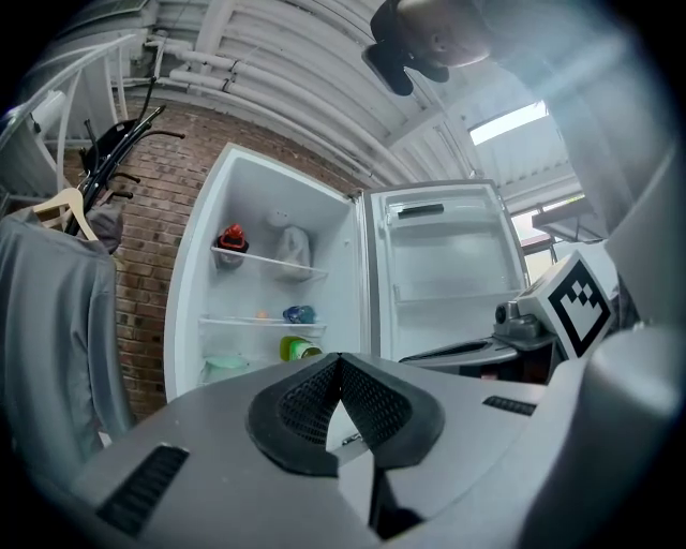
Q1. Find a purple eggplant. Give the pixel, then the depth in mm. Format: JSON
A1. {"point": null, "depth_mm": null}

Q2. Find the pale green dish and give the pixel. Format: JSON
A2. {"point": [225, 362]}

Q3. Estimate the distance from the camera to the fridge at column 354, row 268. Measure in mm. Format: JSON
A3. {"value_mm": 520}

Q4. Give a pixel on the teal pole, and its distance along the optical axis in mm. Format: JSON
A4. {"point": null, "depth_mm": null}

